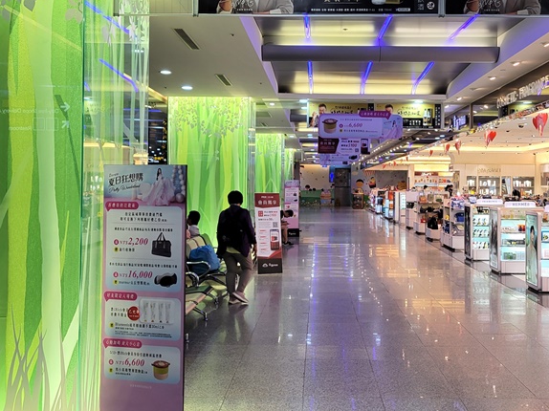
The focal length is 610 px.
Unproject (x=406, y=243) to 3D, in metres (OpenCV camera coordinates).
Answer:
(4.05, 1.15, 18.38)

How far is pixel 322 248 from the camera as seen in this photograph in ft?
54.6

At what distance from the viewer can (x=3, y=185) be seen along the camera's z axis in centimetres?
366

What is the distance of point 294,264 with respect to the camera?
1349 centimetres

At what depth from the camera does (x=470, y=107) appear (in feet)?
43.6

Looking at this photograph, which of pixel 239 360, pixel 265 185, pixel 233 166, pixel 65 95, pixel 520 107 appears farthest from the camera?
pixel 265 185

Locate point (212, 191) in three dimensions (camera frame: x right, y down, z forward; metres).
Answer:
(-1.30, -0.30, 13.04)

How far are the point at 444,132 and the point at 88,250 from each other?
1257 centimetres

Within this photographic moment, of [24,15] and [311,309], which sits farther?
[311,309]

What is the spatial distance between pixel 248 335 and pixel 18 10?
4335mm

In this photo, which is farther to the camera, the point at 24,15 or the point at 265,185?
the point at 265,185

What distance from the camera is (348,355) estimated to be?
5988mm

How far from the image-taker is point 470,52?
9.78m

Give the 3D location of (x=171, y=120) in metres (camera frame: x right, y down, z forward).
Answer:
(-2.13, -1.77, 12.76)

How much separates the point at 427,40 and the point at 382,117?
123 inches

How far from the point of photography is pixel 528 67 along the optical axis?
32.1 feet

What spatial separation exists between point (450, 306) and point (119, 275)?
6034mm

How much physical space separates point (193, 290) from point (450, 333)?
10.9 feet

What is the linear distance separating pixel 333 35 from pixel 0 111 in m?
7.33

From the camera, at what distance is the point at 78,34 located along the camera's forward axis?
3591mm

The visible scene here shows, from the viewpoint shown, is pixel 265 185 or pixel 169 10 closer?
pixel 169 10

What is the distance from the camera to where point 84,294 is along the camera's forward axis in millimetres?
3706

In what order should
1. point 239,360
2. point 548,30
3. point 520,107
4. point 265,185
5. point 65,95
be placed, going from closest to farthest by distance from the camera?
point 65,95
point 239,360
point 548,30
point 520,107
point 265,185
